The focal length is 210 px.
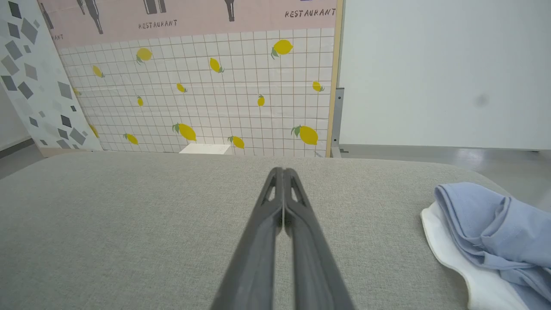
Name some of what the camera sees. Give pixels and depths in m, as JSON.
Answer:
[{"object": "garment", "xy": [495, 228], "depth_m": 0.210}]

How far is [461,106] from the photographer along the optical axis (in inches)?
36.90

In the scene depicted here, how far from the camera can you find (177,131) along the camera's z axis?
3.470ft

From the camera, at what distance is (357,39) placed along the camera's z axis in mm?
888

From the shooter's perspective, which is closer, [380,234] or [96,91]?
[380,234]

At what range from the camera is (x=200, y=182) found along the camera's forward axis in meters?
0.380

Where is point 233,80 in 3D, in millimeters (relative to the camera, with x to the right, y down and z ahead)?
(-179, -309, 887)

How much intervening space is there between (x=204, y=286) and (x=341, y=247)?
6.19 inches

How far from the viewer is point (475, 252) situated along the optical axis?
220mm

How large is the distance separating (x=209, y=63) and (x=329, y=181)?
74.5cm

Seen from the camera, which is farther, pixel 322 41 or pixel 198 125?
pixel 198 125

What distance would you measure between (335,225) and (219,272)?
153 mm

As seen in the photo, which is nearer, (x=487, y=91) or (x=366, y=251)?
(x=366, y=251)

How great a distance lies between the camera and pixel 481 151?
1.027m

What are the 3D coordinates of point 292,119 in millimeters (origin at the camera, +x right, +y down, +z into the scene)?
(72, -149, 925)

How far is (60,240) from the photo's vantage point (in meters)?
0.277

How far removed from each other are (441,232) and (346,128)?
0.863 m

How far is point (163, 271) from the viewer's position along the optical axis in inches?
9.23
